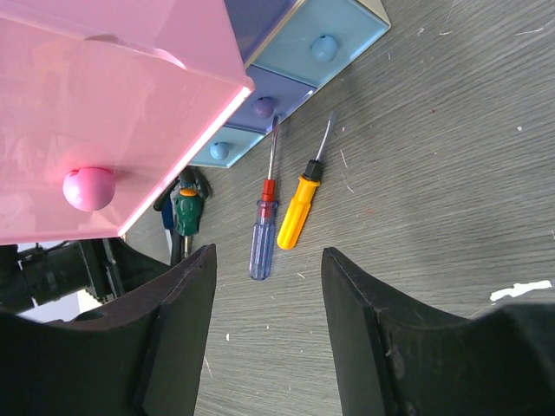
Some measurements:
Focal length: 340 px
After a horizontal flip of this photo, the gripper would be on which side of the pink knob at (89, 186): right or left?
left
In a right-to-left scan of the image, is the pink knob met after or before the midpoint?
after
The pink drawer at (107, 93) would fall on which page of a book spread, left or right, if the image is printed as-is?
left
